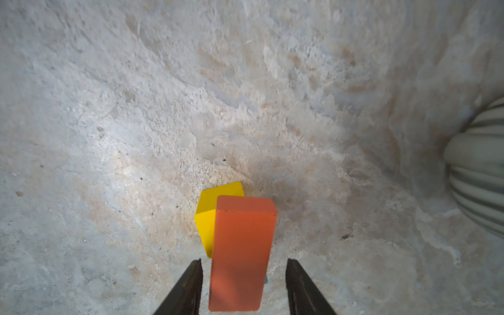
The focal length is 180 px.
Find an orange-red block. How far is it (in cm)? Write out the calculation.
Location: (245, 215)
Endpoints: (213, 252), (269, 257)
Span in the image = √((269 − 213)² + (257 − 252)²) = 56 px
True span ≈ 2.8 cm
Distance from the camera = focal length × true span ÷ span in the image = 180 × 2.8 ÷ 56 = 9.0 cm
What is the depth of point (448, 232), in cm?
16.0
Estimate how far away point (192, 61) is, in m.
0.102
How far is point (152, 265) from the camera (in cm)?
13.9
